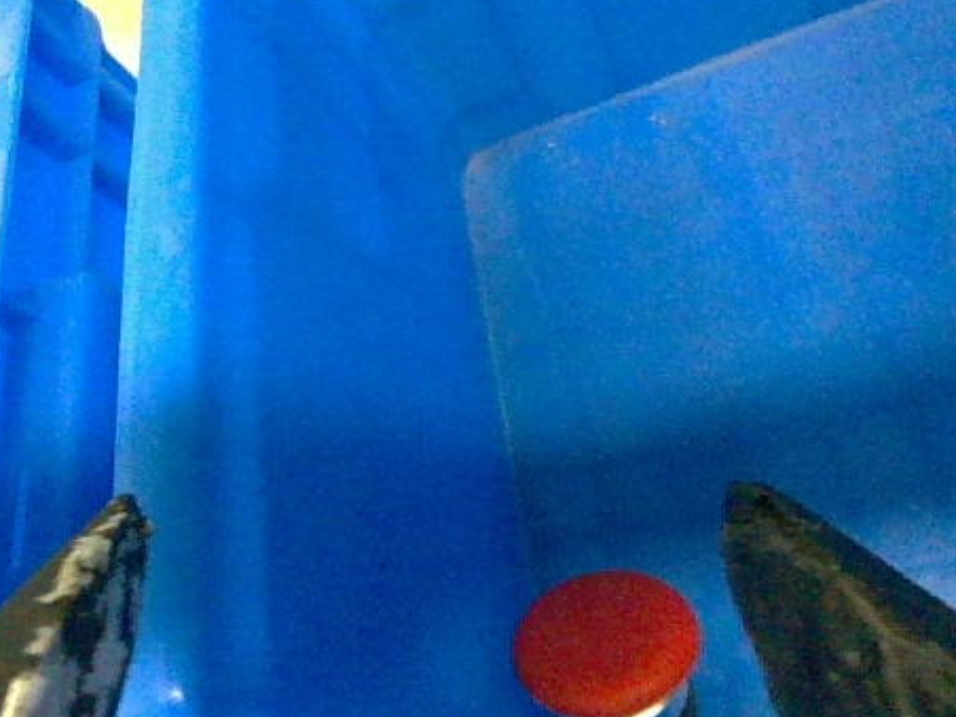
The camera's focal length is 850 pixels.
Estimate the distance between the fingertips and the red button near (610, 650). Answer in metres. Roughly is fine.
0.05 m

